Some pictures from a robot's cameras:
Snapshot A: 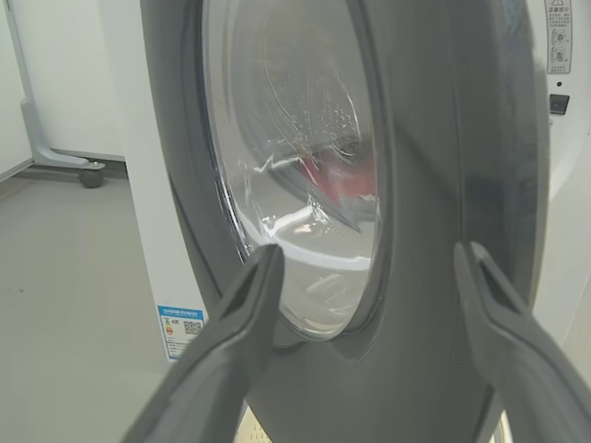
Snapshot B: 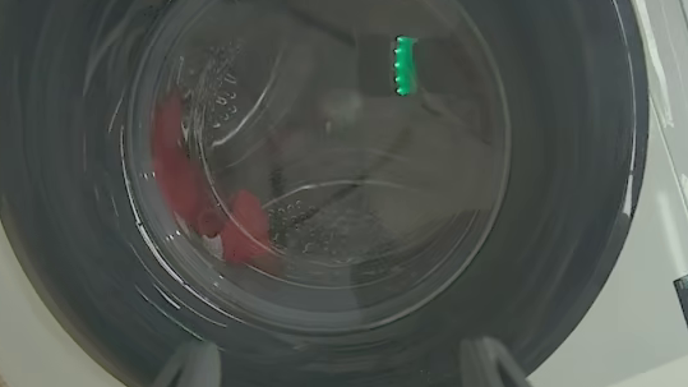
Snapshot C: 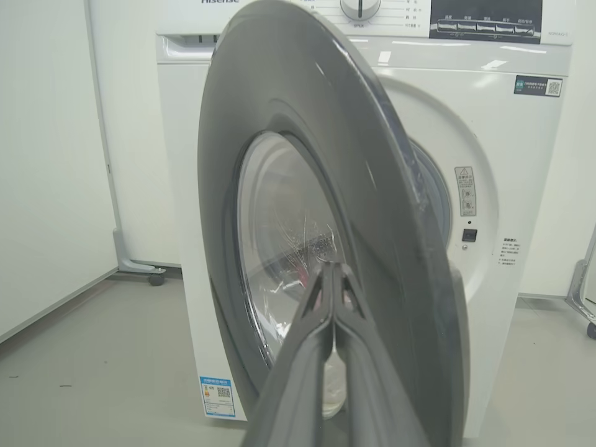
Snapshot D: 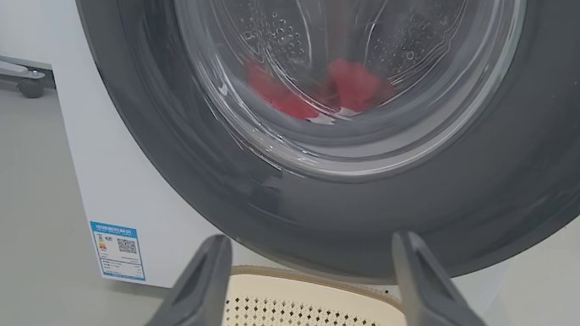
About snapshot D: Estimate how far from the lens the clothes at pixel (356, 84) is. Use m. 0.494 meters
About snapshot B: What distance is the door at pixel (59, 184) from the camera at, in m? 0.450 meters
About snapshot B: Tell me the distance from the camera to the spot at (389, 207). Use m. 0.521 meters
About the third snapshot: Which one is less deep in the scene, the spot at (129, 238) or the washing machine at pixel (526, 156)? the washing machine at pixel (526, 156)
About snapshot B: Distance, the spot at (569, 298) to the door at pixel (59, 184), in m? 0.375 meters
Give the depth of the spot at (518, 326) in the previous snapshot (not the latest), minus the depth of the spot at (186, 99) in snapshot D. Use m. 0.557 meters
